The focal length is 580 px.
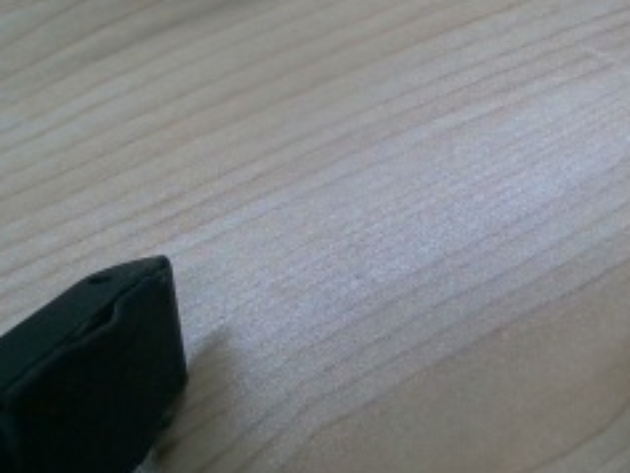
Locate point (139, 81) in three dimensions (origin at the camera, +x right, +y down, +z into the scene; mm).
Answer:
(-37, -34, 133)

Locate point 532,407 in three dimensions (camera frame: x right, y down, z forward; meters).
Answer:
(0.036, 0.028, 0.090)

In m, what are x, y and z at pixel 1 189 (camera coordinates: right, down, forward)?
(-0.061, -0.009, 0.124)

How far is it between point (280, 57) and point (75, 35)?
48 millimetres

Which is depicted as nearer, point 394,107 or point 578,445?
point 578,445

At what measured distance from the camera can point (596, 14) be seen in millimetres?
127

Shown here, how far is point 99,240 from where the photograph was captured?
0.379 feet

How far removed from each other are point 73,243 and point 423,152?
69 mm

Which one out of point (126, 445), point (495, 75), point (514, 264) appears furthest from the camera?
point (495, 75)

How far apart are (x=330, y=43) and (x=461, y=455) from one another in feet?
0.30

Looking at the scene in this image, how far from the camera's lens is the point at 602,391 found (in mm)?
89

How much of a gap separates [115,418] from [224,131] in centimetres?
6.6

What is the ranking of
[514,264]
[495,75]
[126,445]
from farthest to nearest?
[495,75]
[514,264]
[126,445]

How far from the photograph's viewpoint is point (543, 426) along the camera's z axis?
0.09m

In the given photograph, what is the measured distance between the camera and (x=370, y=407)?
9.4 cm

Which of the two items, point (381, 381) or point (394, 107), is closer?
point (381, 381)

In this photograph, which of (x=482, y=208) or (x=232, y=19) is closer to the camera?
(x=482, y=208)

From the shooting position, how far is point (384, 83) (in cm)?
12.5

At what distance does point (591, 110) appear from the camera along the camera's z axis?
0.12 meters

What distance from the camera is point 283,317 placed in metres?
0.10

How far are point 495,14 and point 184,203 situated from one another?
3.24 inches

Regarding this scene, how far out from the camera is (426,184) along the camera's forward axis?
112 millimetres

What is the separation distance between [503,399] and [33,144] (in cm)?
10.6
